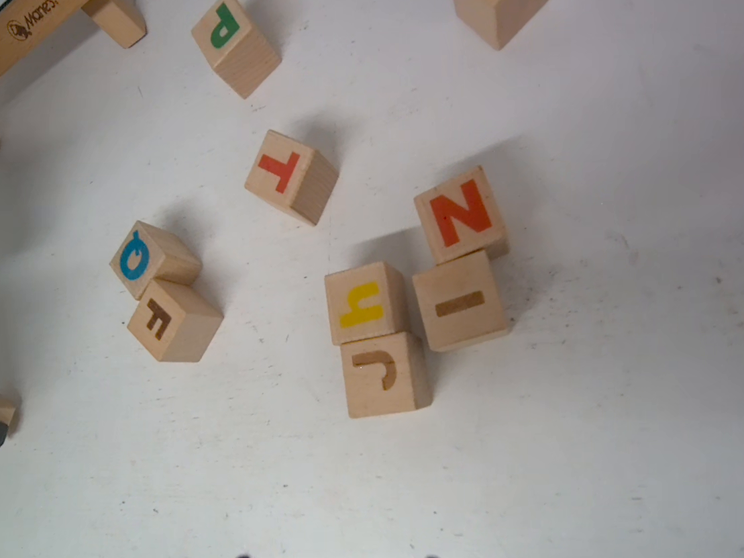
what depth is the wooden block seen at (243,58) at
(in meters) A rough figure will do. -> Relative to the camera, the wooden block seen at (243,58) sits at a depth of 0.24m.
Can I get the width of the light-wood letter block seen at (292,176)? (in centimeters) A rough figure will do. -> The breadth of the light-wood letter block seen at (292,176) is about 4cm.
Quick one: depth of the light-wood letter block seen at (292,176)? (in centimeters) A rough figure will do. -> From the lens, the light-wood letter block seen at (292,176) is about 21cm away.
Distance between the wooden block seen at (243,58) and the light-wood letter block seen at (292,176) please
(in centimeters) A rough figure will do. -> In the real scene, the wooden block seen at (243,58) and the light-wood letter block seen at (292,176) are separated by 8cm, point to point.
